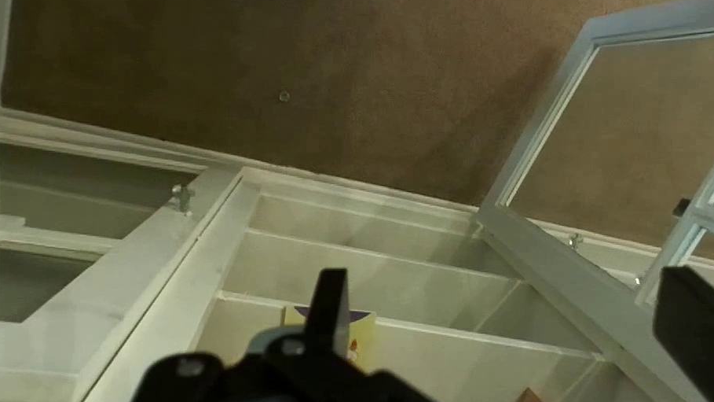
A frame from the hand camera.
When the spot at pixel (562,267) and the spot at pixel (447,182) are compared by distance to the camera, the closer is the spot at pixel (562,267).
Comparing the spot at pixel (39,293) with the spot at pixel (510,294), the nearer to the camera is the spot at pixel (39,293).
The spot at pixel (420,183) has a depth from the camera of 1.3 m.
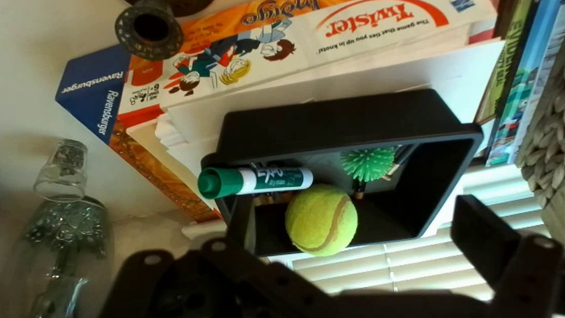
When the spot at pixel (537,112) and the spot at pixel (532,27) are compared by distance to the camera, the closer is the spot at pixel (532,27).
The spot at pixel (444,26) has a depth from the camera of 0.2 m.
